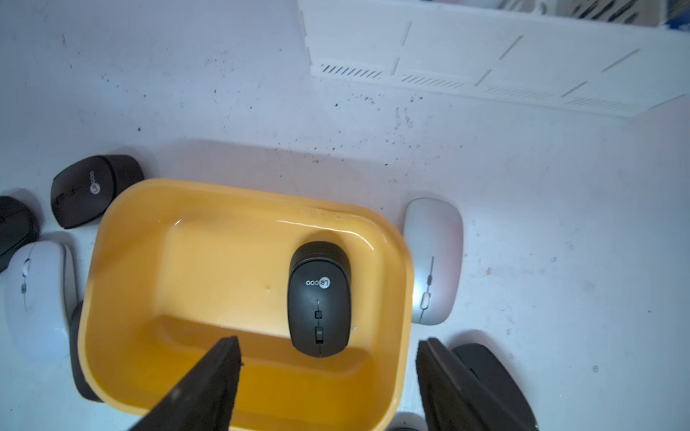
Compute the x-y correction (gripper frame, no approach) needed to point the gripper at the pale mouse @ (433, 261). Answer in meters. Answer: The sideways and vertical offset from the gripper's axis to the pale mouse @ (433, 261) is 0.088 m to the right and 0.044 m down.
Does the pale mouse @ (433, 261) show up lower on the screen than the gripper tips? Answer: No.
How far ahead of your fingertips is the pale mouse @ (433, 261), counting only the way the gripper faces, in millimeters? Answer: 116 mm from the fingertips.
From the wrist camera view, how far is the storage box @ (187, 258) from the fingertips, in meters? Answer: 0.214 m in a straight line.
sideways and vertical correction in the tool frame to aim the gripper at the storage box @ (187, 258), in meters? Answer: The gripper should go 0.152 m to the left and 0.059 m down.
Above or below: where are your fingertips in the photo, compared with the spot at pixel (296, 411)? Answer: In the photo, the fingertips are above the spot at pixel (296, 411).
